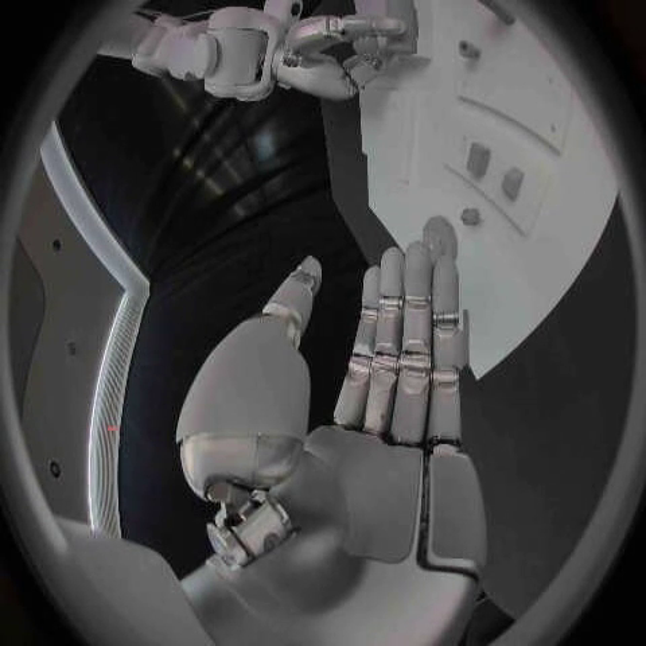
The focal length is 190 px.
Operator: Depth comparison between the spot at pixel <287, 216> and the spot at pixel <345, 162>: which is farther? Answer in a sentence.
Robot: The spot at pixel <287, 216> is farther.
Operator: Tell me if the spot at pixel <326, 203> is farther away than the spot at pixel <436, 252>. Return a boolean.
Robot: true
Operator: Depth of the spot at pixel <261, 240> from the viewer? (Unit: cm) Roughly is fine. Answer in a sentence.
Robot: I'd estimate 117 cm.
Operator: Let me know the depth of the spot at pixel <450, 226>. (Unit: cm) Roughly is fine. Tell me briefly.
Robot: Maybe 18 cm.
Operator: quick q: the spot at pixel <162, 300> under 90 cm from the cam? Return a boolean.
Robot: false
